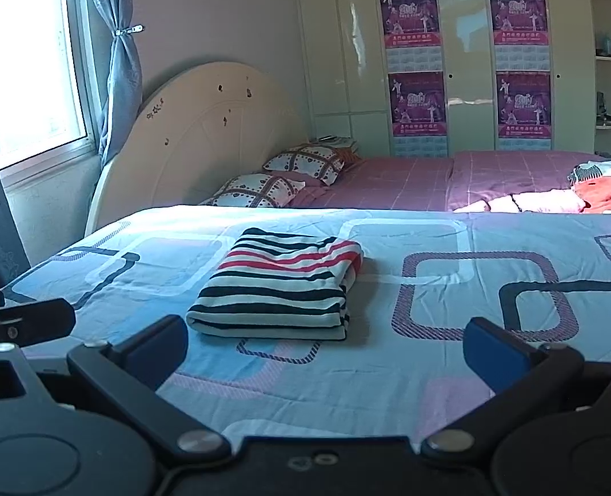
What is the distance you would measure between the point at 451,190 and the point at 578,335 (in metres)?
1.39

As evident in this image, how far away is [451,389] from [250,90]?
81.44 inches

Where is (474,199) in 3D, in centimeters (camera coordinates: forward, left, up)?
(155.2, -65.3, 18.3)

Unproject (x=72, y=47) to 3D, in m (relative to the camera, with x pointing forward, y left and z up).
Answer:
(1.231, 0.849, 0.698)

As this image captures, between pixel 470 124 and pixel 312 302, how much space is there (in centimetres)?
262.8

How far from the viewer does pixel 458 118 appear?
8.986ft

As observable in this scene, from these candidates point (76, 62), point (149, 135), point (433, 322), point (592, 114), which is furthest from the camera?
point (592, 114)

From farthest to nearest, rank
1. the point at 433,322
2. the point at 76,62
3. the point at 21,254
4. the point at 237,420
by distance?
the point at 76,62 > the point at 21,254 > the point at 433,322 > the point at 237,420

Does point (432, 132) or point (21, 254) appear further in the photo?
point (432, 132)

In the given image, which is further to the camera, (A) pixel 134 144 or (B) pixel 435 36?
(B) pixel 435 36

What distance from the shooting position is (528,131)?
2599 mm

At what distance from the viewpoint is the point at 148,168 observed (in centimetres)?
153.4

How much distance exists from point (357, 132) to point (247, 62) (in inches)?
42.69

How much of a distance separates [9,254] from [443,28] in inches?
108.86

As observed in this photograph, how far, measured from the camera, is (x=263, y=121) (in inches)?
91.31

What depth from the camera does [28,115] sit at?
3.760ft

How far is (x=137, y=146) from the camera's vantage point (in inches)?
57.48

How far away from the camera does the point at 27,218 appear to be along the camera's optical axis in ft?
3.71

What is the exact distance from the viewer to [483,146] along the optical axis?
2761mm

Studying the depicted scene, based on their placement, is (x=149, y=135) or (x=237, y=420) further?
(x=149, y=135)

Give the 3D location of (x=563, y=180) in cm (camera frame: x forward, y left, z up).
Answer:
(166.2, -117.3, 29.4)

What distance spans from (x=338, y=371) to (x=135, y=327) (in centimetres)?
33.0

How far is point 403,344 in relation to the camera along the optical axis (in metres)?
0.50
